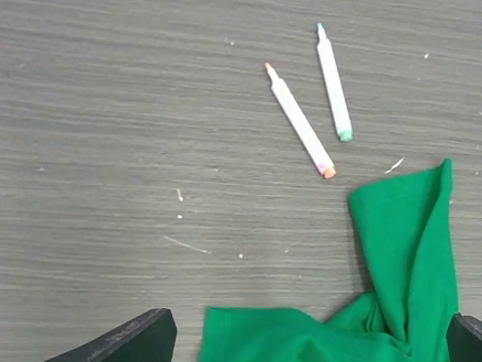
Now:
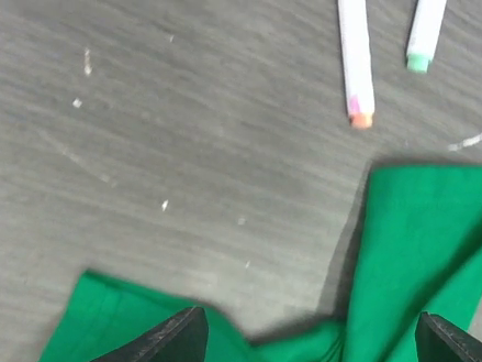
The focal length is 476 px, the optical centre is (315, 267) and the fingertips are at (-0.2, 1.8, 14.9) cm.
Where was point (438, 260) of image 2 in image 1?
[410, 231]
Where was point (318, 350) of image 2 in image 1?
[364, 309]
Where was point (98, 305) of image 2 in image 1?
[221, 325]
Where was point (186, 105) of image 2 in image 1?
[234, 198]
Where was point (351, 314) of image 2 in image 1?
[373, 278]
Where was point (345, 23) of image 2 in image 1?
[300, 132]
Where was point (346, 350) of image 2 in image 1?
[380, 299]
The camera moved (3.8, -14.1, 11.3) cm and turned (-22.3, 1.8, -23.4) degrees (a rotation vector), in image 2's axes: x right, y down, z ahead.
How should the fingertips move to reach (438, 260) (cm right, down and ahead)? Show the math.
Same point in image 1: (410, 231)
Lens distortion: small
Corrected for the turn = (410, 231) rotated by (22.3, -1.8, 23.4) degrees = (450, 79)
Shift in y = 79 - 260 = -181 px
Pixels from centre = 79 - 267 = -188 px
Depth = (focal length × move down - pixels from centre × move ahead) / shift = (476 × (-14.1) - (-188) × 11.3) / (-181) = (-6711.6 - (-2124.4)) / (-181) = -4587.2 / (-181) = 25.3 cm
Right of the camera = (x - centre x) × depth / focal length = (438 - 315) × 25.3 / 476 = 6.5 cm
Down from the camera = (y - centre y) × depth / focal length = (260 - 267) × 25.3 / 476 = -0.4 cm
Offset = (right, down, depth) - fingertips = (6.5, -0.4, 25.3) - (-0.2, 1.8, 14.9) = (6.7, -2.2, 10.4) cm
Between the fingers? no
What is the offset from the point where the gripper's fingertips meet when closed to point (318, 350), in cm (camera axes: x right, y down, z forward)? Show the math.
Same point in image 1: (364, 309)
Lens distortion: small
Corrected for the turn = (364, 309) rotated by (22.3, -1.8, 23.4) degrees = (368, 139)
Shift in y = 139 - 350 = -211 px
Pixels from centre = 139 - 267 = -128 px
Depth = (focal length × move down - pixels from centre × move ahead) / shift = (476 × (-14.1) - (-128) × 11.3) / (-211) = (-6711.6 - (-1446.4)) / (-211) = -5265.2 / (-211) = 25.0 cm
Right of the camera = (x - centre x) × depth / focal length = (318 - 315) × 25.0 / 476 = 0.2 cm
Down from the camera = (y - centre y) × depth / focal length = (350 - 267) × 25.0 / 476 = 4.4 cm
Offset = (right, down, depth) - fingertips = (0.2, 4.4, 25.0) - (-0.2, 1.8, 14.9) = (0.4, 2.6, 10.1) cm
Between the fingers? no
